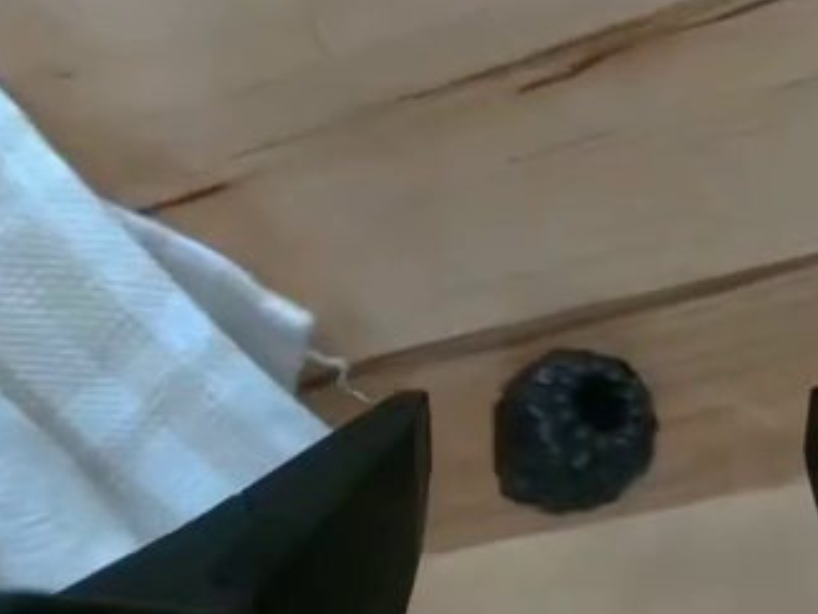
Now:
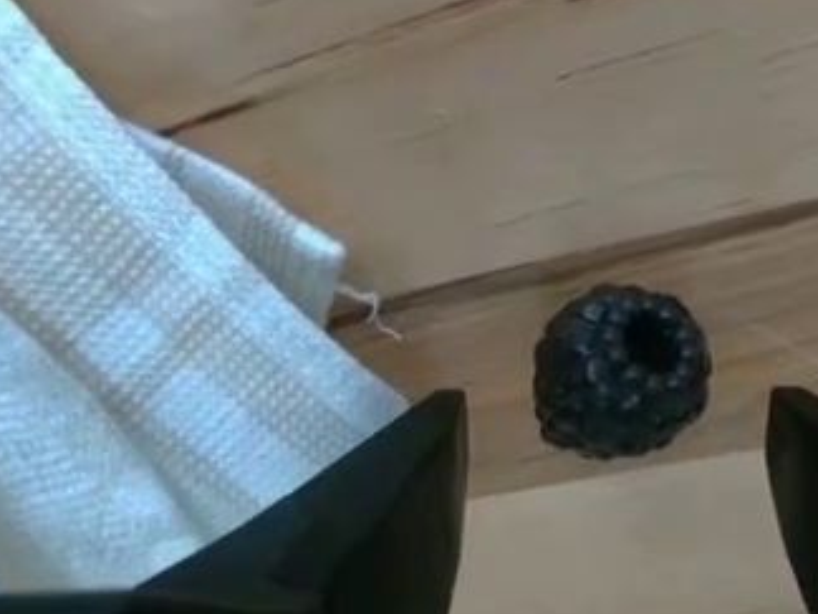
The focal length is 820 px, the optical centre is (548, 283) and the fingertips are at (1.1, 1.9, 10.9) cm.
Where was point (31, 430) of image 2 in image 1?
[13, 494]
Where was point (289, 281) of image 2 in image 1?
[260, 349]
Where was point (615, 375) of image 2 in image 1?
[566, 435]
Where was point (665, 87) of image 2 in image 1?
[609, 168]
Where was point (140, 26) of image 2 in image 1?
[124, 117]
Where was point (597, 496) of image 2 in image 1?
[553, 549]
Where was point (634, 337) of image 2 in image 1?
[585, 399]
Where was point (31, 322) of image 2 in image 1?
[17, 391]
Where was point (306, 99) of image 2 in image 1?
[278, 181]
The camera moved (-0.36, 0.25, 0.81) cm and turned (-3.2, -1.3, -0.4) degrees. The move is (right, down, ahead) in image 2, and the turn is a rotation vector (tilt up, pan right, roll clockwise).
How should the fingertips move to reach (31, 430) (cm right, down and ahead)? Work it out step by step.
Match in image 1: (13, 494)
Lens distortion: small
With the camera's turn undone = (13, 494) rotated by (3.2, 1.3, 0.4) degrees = (44, 440)
Shift in x = 44 - 31 = 13 px
Pixels from centre = 44 - 548 = -504 px
Depth = (focal length · move right - pixels from centre · move ahead) / shift = (820 · (-0.36) - (-504) · 0.81) / 13 = (-295.2 - (-408.24)) / 13 = 113.04 / 13 = 8.7 cm
Right of the camera = (x - centre x) · depth / focal length = (31 - 548) · 8.7 / 820 = -5.5 cm
Down from the camera = (y - centre y) · depth / focal length = (430 - 283) · 8.7 / 820 = 1.6 cm
Offset = (right, down, depth) - fingertips = (-5.5, 1.6, 8.7) - (1.1, 1.9, 10.9) = (-6.6, -0.3, -2.2) cm
Between the fingers? no
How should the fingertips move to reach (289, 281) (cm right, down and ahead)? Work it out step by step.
Match in image 1: (260, 349)
Lens distortion: small
With the camera's turn undone = (260, 349) rotated by (3.2, 1.3, 0.4) degrees = (281, 301)
Shift in y = 301 - 281 = 20 px
Pixels from centre = 301 - 283 = 18 px
Depth = (focal length · move down - pixels from centre · move ahead) / shift = (820 · 0.25 - 18 · 0.81) / 20 = (205 - 14.58) / 20 = 190.42 / 20 = 9.5 cm
Right of the camera = (x - centre x) · depth / focal length = (289 - 548) · 9.5 / 820 = -3.0 cm
Down from the camera = (y - centre y) · depth / focal length = (281 - 283) · 9.5 / 820 = 0.0 cm
Offset = (right, down, depth) - fingertips = (-3.0, 0.0, 9.5) - (1.1, 1.9, 10.9) = (-4.1, -1.9, -1.4) cm
Between the fingers? no
